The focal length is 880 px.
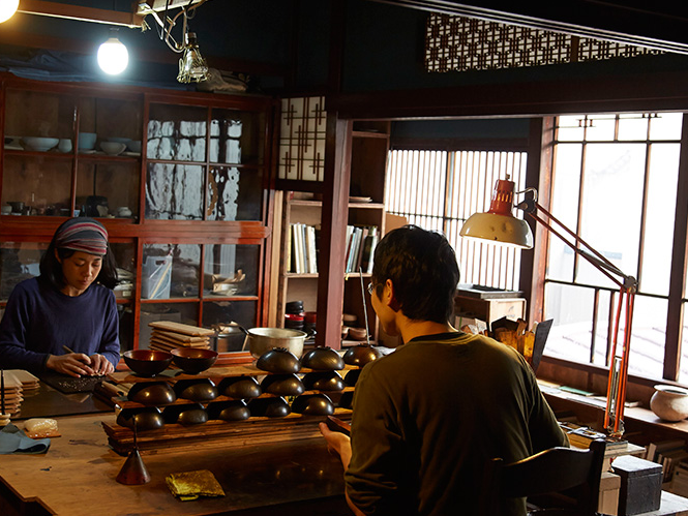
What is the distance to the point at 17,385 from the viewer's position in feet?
9.67

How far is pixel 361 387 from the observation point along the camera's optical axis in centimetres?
215

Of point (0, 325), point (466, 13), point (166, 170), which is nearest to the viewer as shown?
point (466, 13)

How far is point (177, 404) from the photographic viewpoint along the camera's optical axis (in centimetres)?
275

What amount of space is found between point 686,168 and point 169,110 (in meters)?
3.35

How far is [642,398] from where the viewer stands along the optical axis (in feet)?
17.1

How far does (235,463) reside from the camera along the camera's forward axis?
8.77ft

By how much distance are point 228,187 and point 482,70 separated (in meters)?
2.15

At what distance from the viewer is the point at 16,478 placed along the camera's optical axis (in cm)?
237

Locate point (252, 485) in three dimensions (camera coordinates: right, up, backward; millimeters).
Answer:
(-259, -647, -2491)

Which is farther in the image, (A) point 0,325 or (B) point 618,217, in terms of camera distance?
(B) point 618,217

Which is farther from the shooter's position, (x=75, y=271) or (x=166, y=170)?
(x=166, y=170)

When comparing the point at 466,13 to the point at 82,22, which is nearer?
the point at 466,13

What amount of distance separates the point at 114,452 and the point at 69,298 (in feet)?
4.52

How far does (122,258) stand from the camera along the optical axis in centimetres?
596

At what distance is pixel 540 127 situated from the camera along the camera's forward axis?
5.62 metres

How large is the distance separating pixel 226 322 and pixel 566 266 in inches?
96.6

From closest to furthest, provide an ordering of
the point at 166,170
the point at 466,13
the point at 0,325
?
the point at 466,13, the point at 0,325, the point at 166,170

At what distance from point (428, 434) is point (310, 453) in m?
0.90

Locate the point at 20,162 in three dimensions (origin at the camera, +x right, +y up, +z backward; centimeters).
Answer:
(-208, 61, -555)

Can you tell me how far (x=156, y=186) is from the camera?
604 cm

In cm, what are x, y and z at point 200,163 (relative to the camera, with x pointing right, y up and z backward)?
(-102, 67, -621)

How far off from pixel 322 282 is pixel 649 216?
7.22ft
